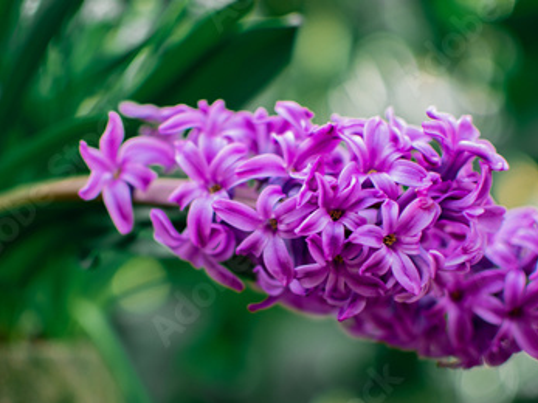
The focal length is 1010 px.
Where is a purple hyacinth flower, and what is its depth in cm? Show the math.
Position in the image: (121, 169)
Edges: (117, 228), (120, 117)
Span in the image = √((120 − 117)² + (228 − 117)²) = 111 px
Actual span ≈ 2.9 cm
Depth = focal length × actual span / span in the image = 1010 × 2.9 / 111 = 26.4 cm
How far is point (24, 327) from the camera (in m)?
0.349
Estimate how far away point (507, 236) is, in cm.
27.0
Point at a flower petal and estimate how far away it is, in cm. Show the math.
Position in the image: (120, 206)
Edges: (115, 183), (126, 233)
Span in the image = √((126 − 115)² + (233 − 183)²) = 51 px
Actual span ≈ 1.3 cm
Depth = focal length × actual span / span in the image = 1010 × 1.3 / 51 = 25.7 cm
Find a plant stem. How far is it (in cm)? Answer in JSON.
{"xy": [62, 194], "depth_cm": 27.3}
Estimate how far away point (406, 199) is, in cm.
24.0
